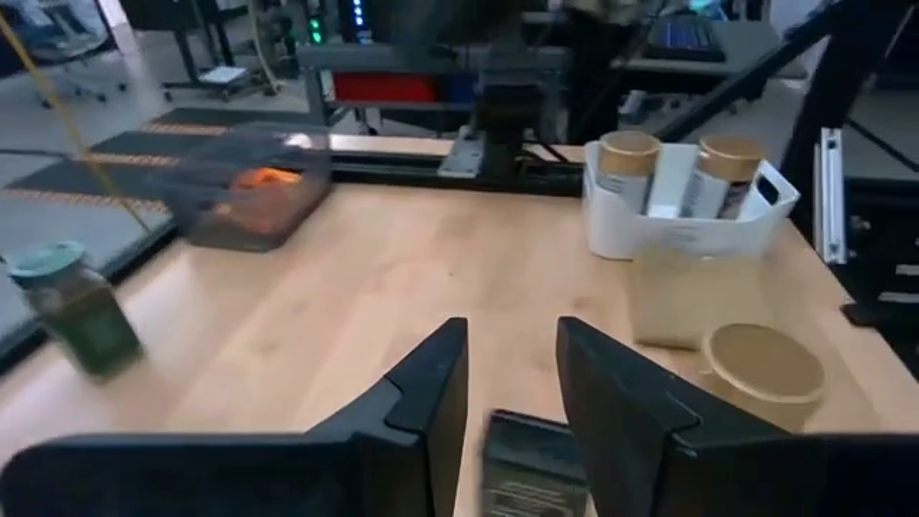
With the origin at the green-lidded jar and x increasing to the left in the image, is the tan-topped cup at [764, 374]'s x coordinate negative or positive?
negative

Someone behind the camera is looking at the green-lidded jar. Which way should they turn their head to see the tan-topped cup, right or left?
right

